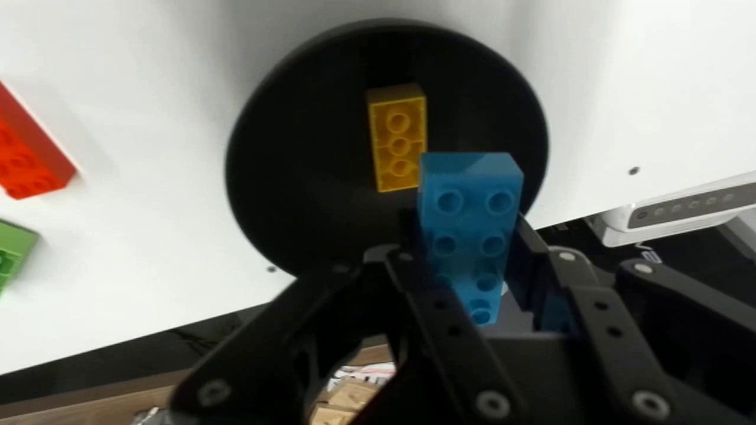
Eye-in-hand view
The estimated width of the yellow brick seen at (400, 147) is 3 centimetres.
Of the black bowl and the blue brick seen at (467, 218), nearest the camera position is the blue brick.
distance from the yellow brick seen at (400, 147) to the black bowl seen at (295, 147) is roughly 6 centimetres
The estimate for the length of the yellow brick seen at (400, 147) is 6 centimetres.
